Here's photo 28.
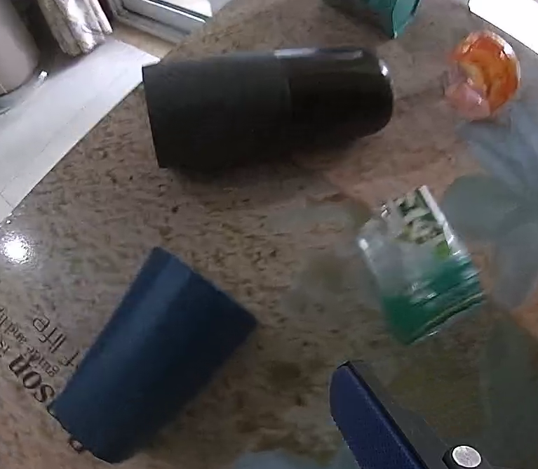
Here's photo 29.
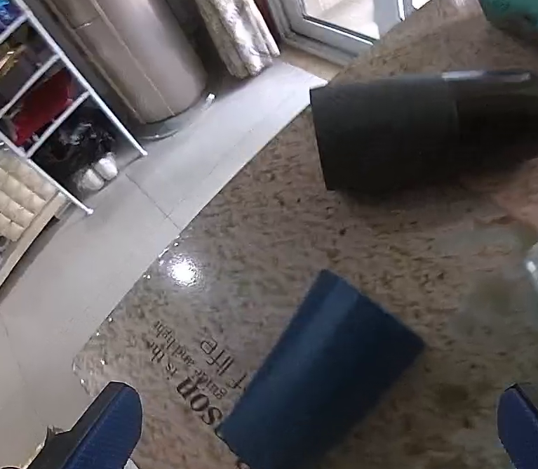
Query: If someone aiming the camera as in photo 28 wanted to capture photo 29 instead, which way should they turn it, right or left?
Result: Left.
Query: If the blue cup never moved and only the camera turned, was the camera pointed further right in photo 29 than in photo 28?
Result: No.
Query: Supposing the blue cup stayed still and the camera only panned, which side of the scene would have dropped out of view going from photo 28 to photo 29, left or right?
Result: Right.
